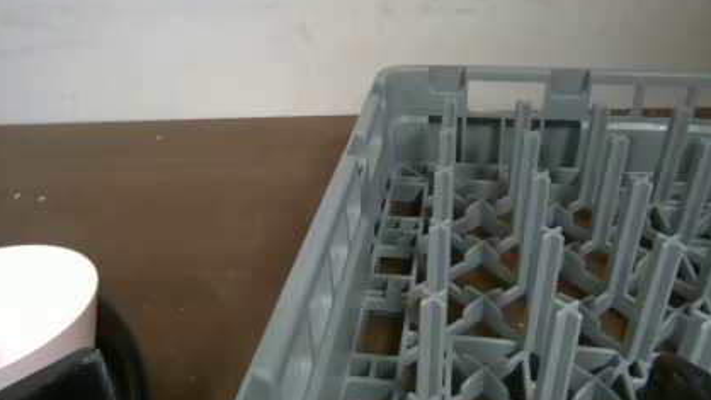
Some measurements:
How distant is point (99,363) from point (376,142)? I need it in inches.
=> 12.5in
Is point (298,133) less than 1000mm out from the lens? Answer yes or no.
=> yes
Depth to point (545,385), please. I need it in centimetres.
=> 23.6cm
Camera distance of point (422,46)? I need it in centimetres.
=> 58.9cm
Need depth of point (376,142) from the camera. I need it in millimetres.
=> 398mm
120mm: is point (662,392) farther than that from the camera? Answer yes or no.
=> no
